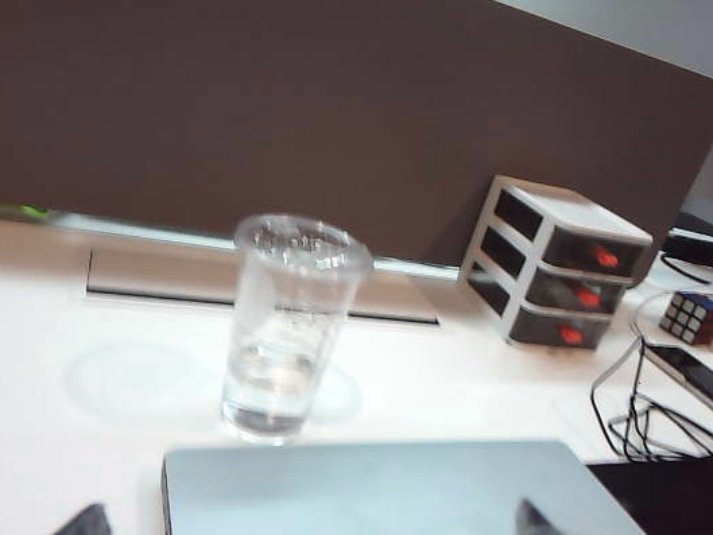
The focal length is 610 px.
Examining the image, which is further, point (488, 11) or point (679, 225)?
point (679, 225)

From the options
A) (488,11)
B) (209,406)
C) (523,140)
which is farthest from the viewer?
(523,140)

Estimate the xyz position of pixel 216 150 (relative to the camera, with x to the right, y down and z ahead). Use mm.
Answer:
(-150, -126, 664)

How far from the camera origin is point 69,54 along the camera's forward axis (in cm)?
58.5

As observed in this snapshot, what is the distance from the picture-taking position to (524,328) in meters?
0.70

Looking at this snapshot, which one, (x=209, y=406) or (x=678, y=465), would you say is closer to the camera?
(x=209, y=406)

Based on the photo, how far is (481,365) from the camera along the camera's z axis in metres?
0.64

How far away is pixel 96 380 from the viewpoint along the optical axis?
1.483 ft

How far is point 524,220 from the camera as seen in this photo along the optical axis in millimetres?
704

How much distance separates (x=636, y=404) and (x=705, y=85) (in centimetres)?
44.1

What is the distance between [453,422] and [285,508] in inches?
8.30

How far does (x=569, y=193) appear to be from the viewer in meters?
0.80

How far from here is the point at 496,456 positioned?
0.46 meters

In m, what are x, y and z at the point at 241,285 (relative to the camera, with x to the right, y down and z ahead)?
(-0.076, 0.012, 0.405)

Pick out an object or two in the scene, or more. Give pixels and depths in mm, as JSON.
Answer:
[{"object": "cup", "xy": [289, 326], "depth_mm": 397}, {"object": "laptop", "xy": [399, 523], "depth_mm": 373}]

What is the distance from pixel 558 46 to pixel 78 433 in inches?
25.00

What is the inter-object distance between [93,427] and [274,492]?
0.13 meters

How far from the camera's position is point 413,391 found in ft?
1.83
